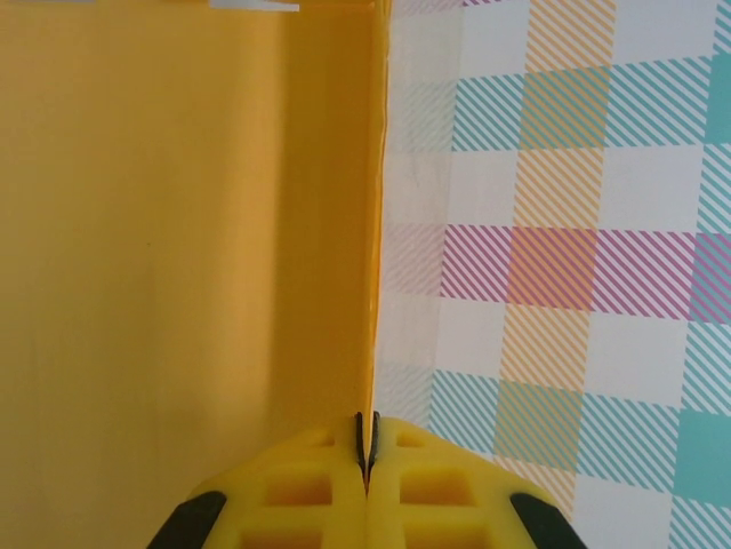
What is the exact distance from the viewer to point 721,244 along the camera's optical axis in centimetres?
43.5

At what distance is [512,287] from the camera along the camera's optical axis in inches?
20.12

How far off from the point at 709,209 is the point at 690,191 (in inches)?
0.98

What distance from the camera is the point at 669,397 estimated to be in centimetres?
45.1

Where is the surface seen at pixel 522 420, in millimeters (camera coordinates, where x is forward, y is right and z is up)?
(506, 184, -163)

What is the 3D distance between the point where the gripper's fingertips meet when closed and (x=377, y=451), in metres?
0.017

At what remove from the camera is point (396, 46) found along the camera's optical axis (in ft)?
1.160

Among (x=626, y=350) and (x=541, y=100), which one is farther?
(x=541, y=100)

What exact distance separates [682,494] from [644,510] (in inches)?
1.55

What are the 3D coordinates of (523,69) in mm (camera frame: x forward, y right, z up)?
(508, 187, 236)

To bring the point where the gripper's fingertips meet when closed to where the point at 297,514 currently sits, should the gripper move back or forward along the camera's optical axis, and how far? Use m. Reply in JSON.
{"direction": "back", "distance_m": 0.035}

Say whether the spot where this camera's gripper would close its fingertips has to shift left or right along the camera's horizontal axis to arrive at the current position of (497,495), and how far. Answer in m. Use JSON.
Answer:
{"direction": "right", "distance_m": 0.017}

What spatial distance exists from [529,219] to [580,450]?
0.258 m

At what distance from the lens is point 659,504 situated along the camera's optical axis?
1.490ft

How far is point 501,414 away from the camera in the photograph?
1.689 ft

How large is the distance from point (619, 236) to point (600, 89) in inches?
6.25

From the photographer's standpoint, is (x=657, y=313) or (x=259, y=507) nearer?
(x=259, y=507)

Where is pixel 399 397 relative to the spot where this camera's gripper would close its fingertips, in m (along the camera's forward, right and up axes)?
(0.338, 0.036, -0.081)

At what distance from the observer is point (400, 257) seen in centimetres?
40.3

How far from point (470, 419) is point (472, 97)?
380mm

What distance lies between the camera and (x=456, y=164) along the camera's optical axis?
1.763ft

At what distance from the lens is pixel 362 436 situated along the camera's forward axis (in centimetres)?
8.1

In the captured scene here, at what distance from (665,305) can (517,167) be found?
0.689ft

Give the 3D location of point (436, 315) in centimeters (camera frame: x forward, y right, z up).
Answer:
(53.5, 9.1, -4.6)
